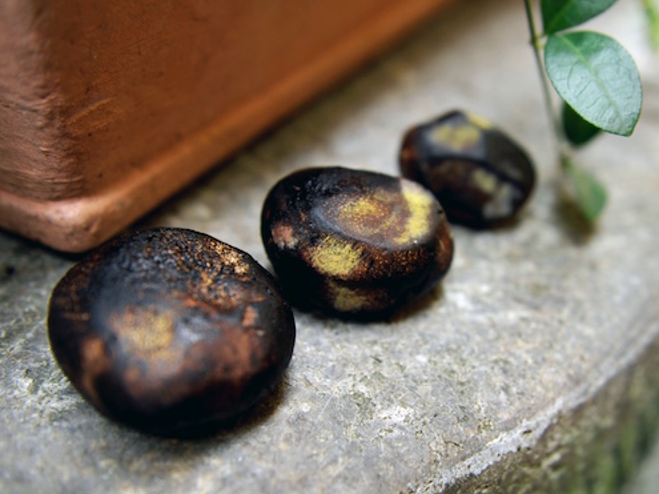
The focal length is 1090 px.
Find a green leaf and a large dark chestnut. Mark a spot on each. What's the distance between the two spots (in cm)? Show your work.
Green leaf: at (595, 79), depth ~ 16.8 cm
Large dark chestnut: at (171, 329), depth ~ 14.5 cm
Offset in the image plane ~ 7.2 cm
Depth offset = 16.8 - 14.5 = 2.3 cm
Straight-line distance = sqrt(offset in the image plane**2 + depth offset**2) = sqrt(7.2**2 + 2.3**2) = 7.6 cm
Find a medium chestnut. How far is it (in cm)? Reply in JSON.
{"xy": [354, 241], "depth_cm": 16.4}
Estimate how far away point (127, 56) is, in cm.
16.5
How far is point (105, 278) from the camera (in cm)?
14.9
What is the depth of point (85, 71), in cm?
15.9
